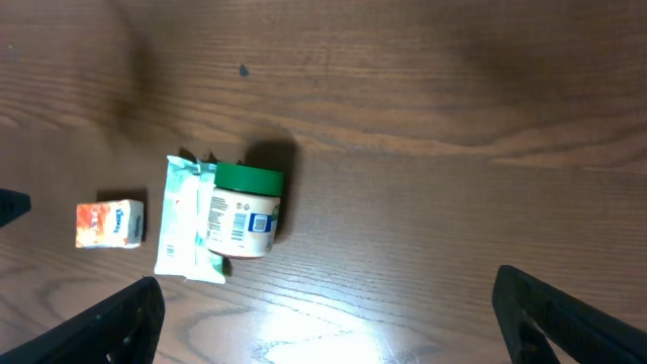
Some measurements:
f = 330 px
<question>If the robot grabbed at the view's centre and missed the orange Kleenex tissue pack, on which side of the orange Kleenex tissue pack did that attempt land, left or right?</question>
<answer>Right</answer>
<question>A person stands in front of the camera, facing it. Which of their hands, right or left, is nearer to the orange Kleenex tissue pack?</question>
<answer>Right</answer>
<question>Sweeping right in the camera image, does the gripper travel away from or toward the jar?</question>
<answer>Away from</answer>
